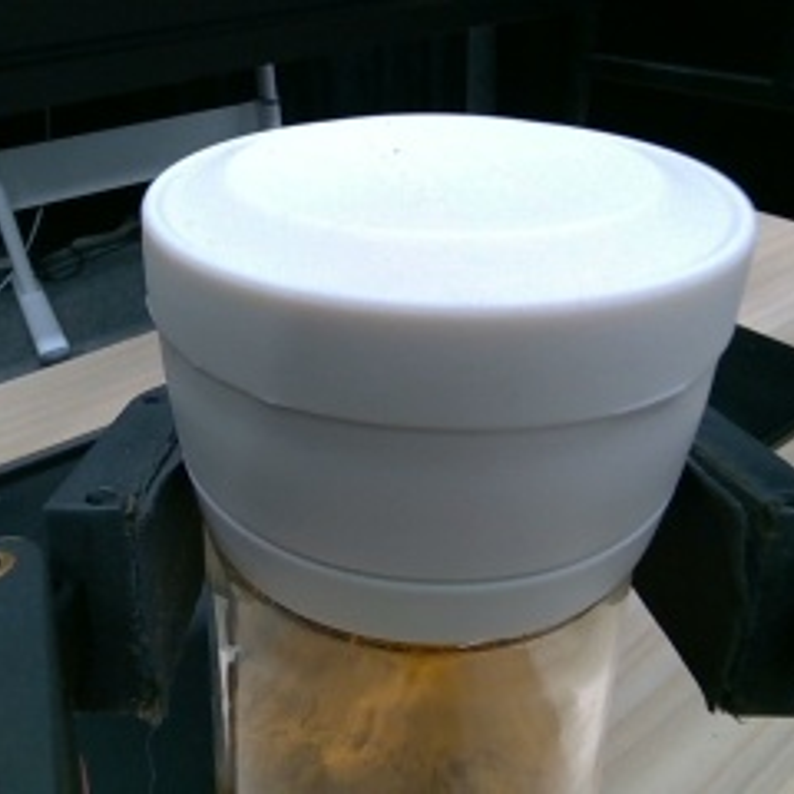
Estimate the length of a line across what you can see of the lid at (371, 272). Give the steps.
True size ≈ 4.6 cm
Opposite edges: (150, 272), (742, 272)
Size in the image = 742 - 150 = 592 px
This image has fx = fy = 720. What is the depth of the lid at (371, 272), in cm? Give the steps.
Depth = focal length × true size / size in the image = 720 × 4.6 / 592 = 5.6 cm
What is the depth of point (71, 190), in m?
1.812
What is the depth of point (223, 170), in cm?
6.8
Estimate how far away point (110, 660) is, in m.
0.072
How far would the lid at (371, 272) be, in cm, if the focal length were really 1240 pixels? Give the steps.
Depth = focal length × true size / size in the image = 1240 × 4.6 / 592 = 9.6 cm
